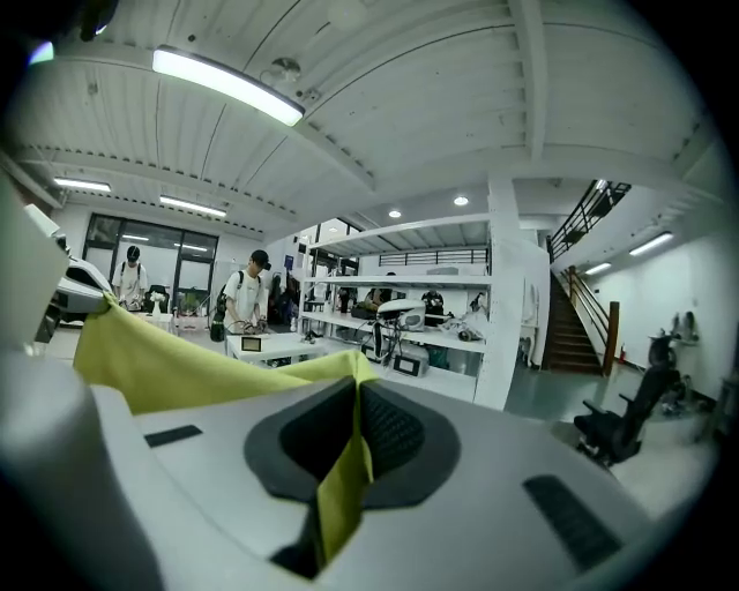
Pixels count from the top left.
- point (483, 324) range from camera: 1.0 meters.
- further back: point (412, 191) or point (469, 380): Point (412, 191).
- point (514, 313) or point (270, 291) farther away: Point (270, 291).
- camera depth of point (395, 379): 1.3 meters.
- point (412, 191) to point (446, 352) straight line: 2.3 meters.
- point (446, 352) z distance from camera: 2.4 meters.
